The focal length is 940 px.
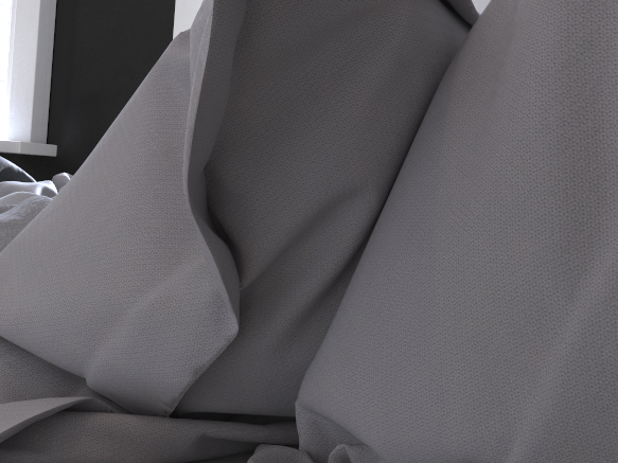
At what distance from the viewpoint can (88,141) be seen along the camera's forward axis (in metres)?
5.59

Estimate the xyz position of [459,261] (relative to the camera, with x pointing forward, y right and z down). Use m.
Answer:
(0.53, 0.09, 0.02)

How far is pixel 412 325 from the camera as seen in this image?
0.55 m

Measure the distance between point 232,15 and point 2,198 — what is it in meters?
1.46

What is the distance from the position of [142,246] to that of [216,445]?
6.4 inches

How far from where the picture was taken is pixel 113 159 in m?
0.74

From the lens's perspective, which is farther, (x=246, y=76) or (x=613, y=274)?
(x=246, y=76)

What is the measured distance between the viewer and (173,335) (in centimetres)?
65

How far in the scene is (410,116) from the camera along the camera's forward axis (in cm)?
62

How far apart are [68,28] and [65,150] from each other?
0.73m

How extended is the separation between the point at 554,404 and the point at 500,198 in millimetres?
113

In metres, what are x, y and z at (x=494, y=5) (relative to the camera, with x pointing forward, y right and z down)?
(0.59, 0.12, -0.15)

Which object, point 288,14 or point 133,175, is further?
point 133,175

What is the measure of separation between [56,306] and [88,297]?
32mm

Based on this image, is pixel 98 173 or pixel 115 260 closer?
pixel 115 260

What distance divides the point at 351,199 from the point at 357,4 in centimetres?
13

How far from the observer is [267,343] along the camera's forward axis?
0.66 m

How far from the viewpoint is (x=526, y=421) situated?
50 cm

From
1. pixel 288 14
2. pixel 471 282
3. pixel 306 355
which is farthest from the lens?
pixel 306 355

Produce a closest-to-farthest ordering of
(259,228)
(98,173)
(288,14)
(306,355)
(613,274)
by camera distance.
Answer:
(613,274) → (288,14) → (259,228) → (306,355) → (98,173)

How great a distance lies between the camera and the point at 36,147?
5.55m

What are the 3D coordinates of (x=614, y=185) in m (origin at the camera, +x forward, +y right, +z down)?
(0.47, 0.16, -0.02)

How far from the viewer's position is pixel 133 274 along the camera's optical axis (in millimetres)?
674
